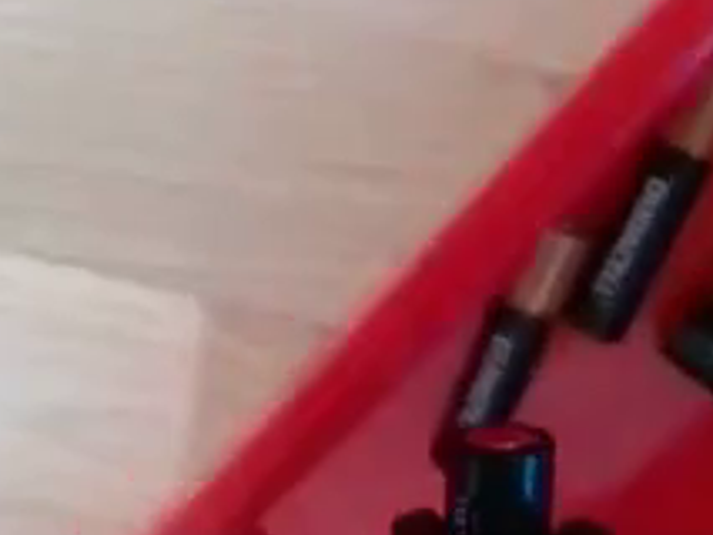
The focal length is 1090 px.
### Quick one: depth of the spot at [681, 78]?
The depth is 14.9 centimetres.

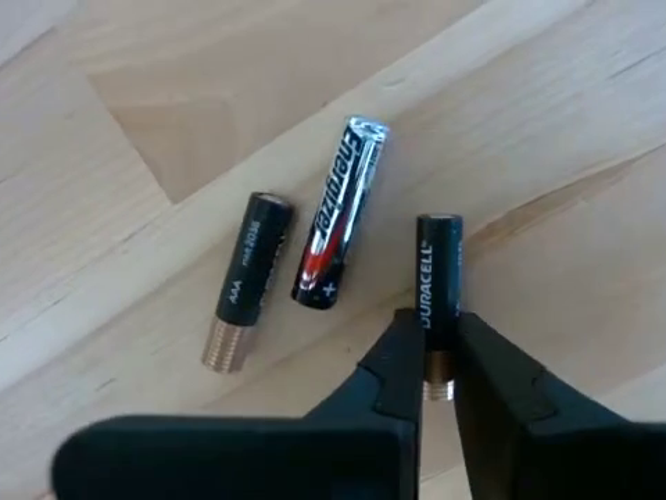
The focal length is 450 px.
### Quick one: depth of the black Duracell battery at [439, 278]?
The depth is 9.5 centimetres.

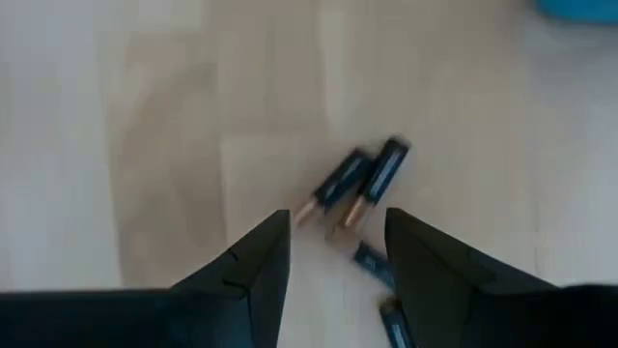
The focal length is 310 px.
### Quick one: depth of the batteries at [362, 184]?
The depth is 13.7 centimetres.

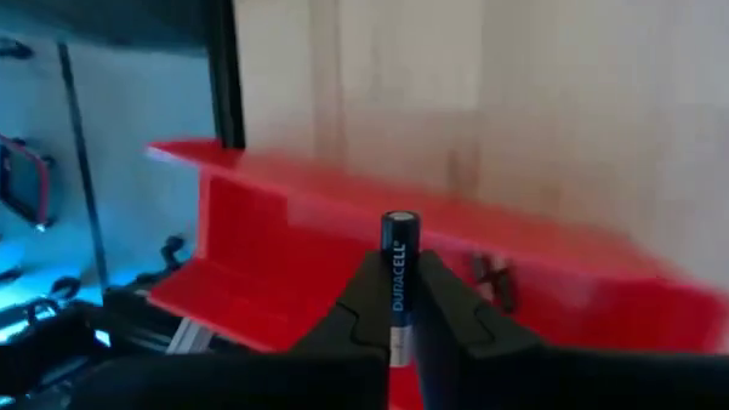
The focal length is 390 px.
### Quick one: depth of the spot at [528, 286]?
The depth is 24.5 centimetres.

